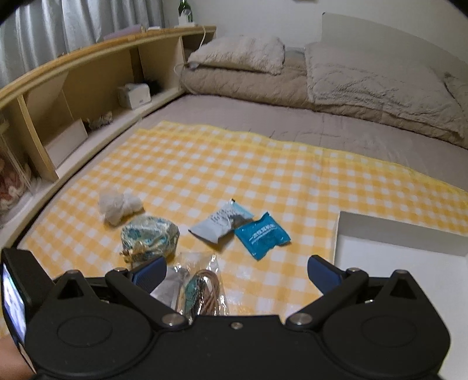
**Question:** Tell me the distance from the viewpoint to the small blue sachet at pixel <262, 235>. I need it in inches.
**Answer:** 12.7 inches

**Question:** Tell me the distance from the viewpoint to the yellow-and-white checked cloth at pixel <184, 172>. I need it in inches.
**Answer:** 18.2 inches

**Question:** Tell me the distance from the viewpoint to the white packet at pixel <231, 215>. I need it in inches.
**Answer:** 13.6 inches

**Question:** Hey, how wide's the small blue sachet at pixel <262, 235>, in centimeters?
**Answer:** 6.3 centimeters

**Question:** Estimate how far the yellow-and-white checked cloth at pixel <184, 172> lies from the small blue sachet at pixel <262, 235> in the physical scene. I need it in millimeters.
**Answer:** 237 millimeters

